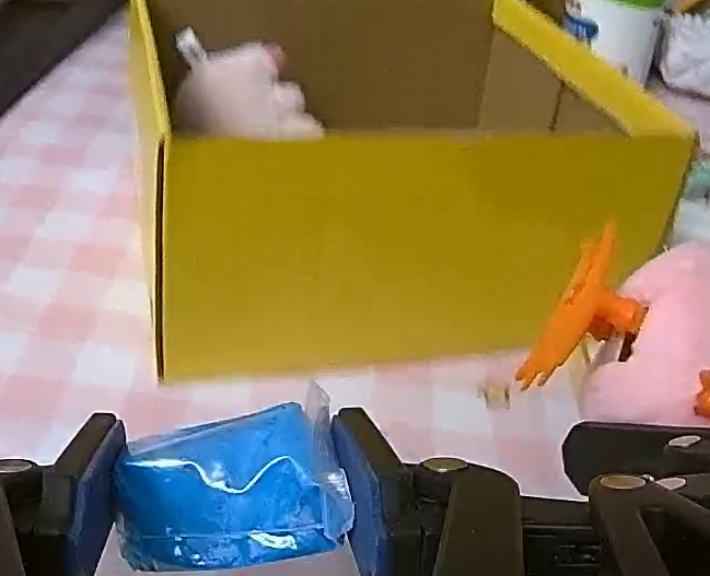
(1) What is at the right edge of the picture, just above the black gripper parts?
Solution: It is a pink, soft-looking toy with orange parts.
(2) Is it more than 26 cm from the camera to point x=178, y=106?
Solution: Yep
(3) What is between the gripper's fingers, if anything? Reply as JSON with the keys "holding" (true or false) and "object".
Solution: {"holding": true, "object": "blue packet in clear plastic"}
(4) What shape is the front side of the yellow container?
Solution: It is roughly rectangular.
